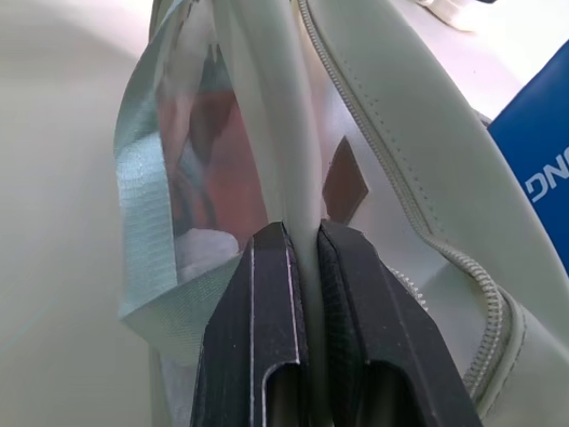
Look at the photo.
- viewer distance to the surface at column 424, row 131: 4.6 inches.
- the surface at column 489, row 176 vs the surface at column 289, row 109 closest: The surface at column 289, row 109.
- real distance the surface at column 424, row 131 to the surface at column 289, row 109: 1.7 inches.
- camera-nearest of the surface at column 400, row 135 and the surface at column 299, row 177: The surface at column 299, row 177.
